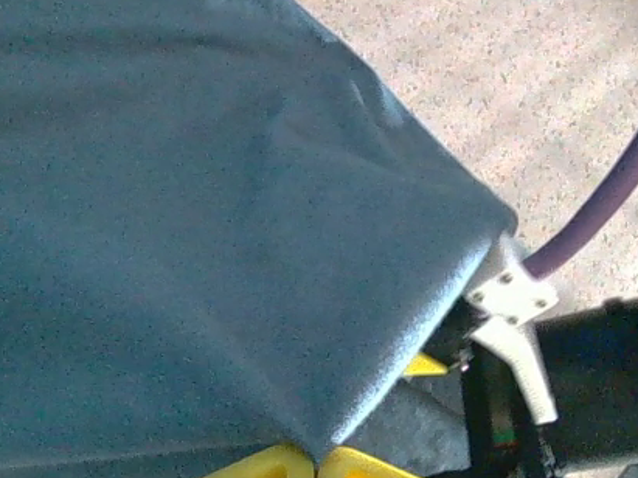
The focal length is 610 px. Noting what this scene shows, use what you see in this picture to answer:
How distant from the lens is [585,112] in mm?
485

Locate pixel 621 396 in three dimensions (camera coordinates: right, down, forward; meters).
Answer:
(0.101, 0.053, 0.201)

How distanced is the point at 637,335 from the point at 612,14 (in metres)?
0.434

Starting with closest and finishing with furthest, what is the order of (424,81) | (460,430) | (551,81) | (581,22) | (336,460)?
(336,460), (460,430), (424,81), (551,81), (581,22)

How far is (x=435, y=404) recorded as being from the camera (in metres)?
0.354

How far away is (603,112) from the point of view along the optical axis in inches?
19.31

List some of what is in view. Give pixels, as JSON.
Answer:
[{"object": "t-shirt", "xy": [90, 197]}]

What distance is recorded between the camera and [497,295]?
0.167 m

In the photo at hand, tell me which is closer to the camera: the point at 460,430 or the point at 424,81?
the point at 460,430

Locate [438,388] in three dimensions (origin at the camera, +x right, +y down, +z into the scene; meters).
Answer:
(0.071, 0.089, 0.357)

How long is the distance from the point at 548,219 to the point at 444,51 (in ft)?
0.487

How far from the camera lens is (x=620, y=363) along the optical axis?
203mm

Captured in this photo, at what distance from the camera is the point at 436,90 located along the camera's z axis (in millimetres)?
448

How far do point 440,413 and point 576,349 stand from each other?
0.516 ft

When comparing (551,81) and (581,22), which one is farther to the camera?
(581,22)

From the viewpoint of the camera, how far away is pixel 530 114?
0.466m

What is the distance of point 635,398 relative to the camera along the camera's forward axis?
0.199 meters
